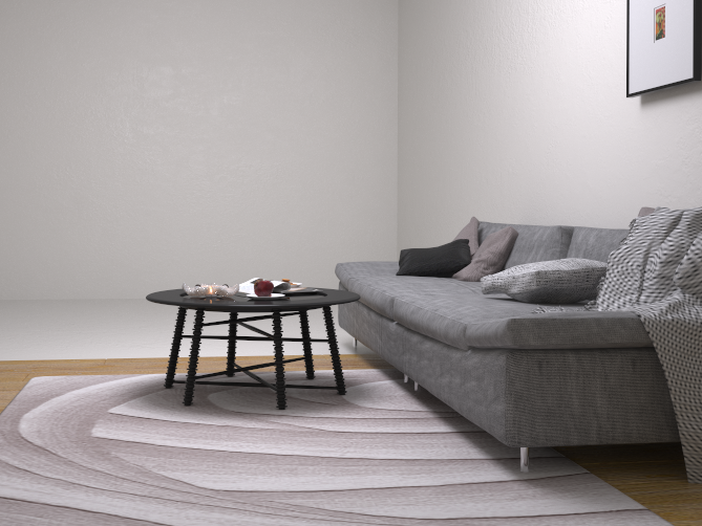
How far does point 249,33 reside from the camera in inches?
345

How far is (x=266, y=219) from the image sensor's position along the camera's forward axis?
8883mm

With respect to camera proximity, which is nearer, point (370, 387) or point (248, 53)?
point (370, 387)

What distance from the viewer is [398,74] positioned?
9022 mm

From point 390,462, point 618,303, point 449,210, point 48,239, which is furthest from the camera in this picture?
point 48,239

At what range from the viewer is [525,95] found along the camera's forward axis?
5750 mm

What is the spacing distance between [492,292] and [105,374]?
1980 millimetres

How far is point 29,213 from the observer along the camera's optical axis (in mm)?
8475

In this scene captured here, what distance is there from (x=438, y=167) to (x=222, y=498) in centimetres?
538

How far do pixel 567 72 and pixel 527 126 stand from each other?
640mm

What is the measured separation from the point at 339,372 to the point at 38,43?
5.75 m

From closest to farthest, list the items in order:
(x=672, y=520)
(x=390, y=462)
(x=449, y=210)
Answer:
1. (x=672, y=520)
2. (x=390, y=462)
3. (x=449, y=210)

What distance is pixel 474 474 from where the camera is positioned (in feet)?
9.46

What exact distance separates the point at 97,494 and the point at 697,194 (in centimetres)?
266

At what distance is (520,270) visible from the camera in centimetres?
376

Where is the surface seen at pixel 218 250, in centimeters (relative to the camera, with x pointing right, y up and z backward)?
(-126, 12, -882)

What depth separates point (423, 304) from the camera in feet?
12.7

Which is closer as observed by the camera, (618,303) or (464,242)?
(618,303)

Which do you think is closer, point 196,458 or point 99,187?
point 196,458

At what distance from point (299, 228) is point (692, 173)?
17.6 feet

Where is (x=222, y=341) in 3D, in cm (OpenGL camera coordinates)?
(-81, -49, -589)

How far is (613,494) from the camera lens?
107 inches

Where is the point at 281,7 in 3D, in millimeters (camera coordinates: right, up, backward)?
(-666, 2455, -8796)
